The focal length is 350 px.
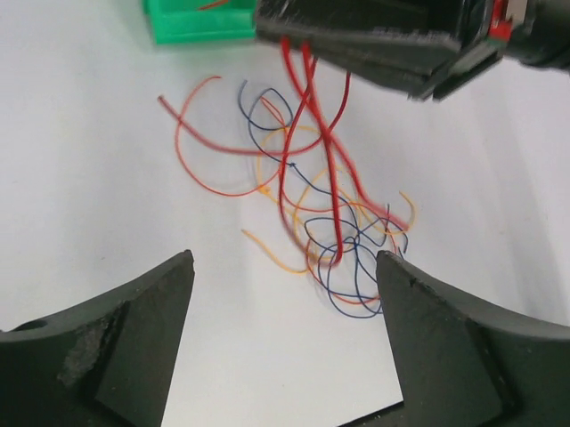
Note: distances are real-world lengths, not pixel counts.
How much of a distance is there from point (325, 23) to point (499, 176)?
1.582 feet

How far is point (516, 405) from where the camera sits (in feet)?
0.207

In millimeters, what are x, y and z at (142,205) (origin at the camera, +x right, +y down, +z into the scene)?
(-143, -11, 340)

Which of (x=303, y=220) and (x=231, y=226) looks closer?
(x=231, y=226)

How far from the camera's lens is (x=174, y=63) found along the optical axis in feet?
1.241

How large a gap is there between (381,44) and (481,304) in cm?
10.8

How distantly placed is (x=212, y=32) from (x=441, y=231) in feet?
1.212

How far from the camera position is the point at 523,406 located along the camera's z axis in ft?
0.202

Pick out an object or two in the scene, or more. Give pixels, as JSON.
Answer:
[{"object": "red cable", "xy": [332, 178]}]

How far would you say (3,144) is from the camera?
1.016ft

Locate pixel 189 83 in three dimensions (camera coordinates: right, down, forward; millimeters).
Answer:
(-109, -146, 380)

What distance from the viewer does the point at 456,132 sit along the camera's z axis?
504 millimetres

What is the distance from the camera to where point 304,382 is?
0.363 m

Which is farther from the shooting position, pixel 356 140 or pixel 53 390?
pixel 356 140

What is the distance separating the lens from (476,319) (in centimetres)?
7.5

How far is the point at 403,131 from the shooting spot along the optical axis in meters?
0.470

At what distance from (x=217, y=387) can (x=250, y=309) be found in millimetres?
79

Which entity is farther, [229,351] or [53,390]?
[229,351]
